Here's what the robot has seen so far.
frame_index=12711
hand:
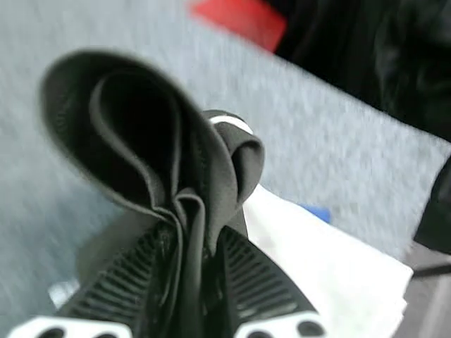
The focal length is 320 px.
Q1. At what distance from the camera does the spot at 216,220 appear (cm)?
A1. 11.7cm

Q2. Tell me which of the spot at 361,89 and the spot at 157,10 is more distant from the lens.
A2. the spot at 361,89

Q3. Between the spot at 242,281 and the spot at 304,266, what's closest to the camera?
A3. the spot at 242,281

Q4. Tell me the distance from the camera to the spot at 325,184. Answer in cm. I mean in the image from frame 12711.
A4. 30.3cm

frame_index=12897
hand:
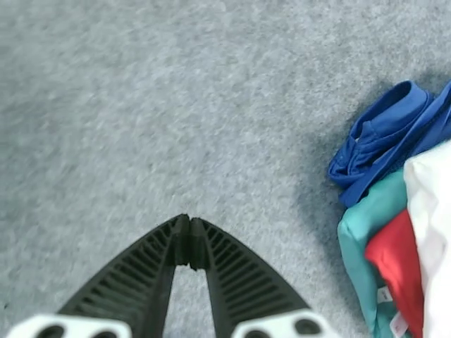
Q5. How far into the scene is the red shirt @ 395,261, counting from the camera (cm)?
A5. 20.0cm

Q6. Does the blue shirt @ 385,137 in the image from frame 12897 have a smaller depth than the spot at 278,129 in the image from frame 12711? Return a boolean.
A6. true

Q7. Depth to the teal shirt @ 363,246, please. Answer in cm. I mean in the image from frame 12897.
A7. 21.6cm

